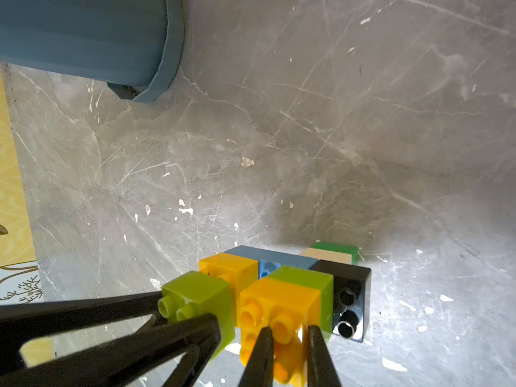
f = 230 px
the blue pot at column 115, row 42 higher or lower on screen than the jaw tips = higher
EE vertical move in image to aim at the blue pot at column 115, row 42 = up
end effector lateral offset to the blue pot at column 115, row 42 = left: 5.8 inches
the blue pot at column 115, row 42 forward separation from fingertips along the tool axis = 6.6 inches
